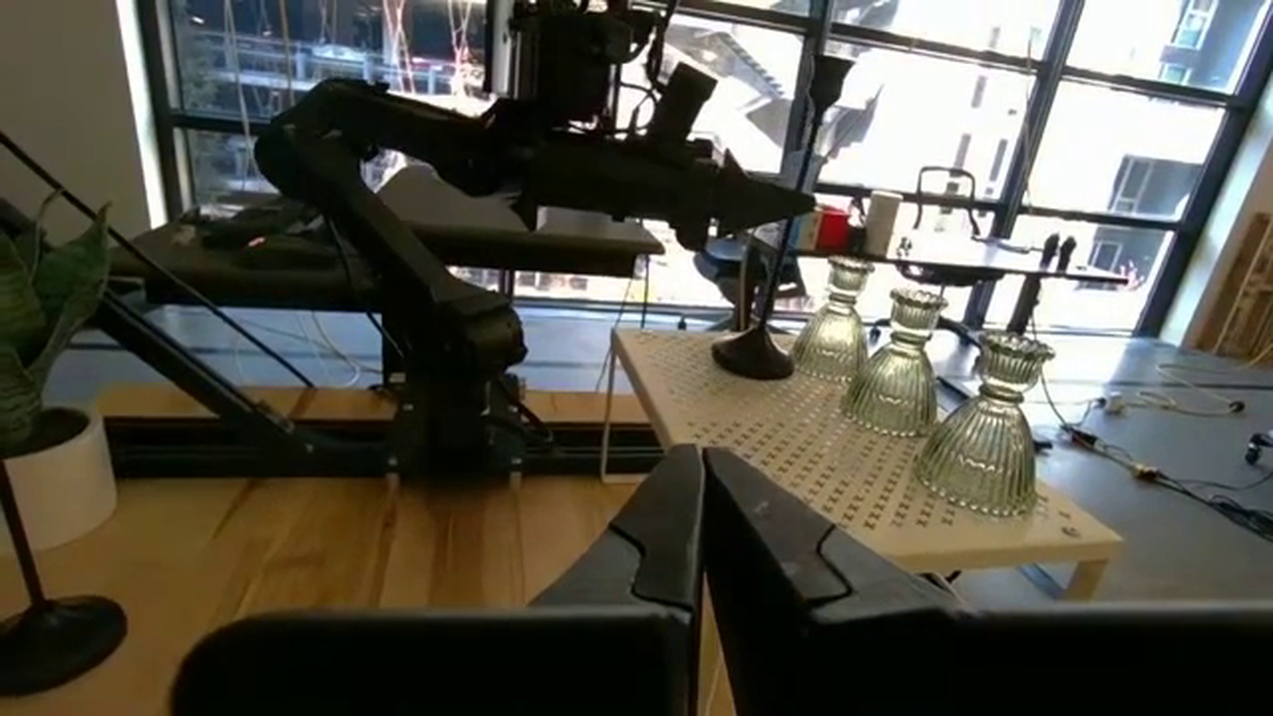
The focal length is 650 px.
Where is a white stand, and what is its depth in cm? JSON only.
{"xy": [874, 478], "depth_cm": 37.5}
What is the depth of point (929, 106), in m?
3.525
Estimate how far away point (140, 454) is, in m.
0.534
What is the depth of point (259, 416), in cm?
53.9
